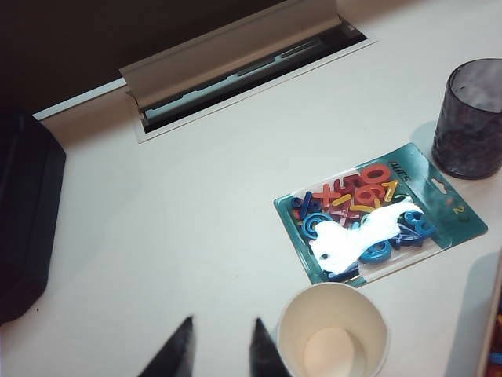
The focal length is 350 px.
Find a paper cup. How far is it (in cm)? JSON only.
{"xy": [332, 330], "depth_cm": 31.7}
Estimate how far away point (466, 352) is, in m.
0.293
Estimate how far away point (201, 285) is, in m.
0.374
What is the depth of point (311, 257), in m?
0.364
